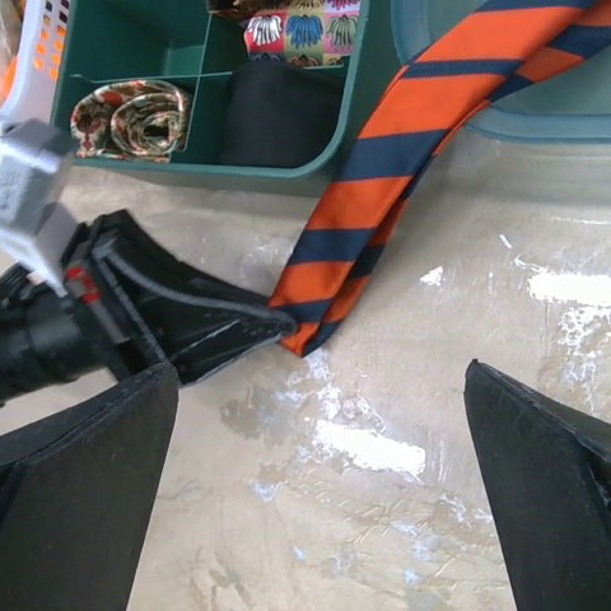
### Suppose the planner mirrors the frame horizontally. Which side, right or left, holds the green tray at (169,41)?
right

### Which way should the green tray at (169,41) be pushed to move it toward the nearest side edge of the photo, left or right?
left

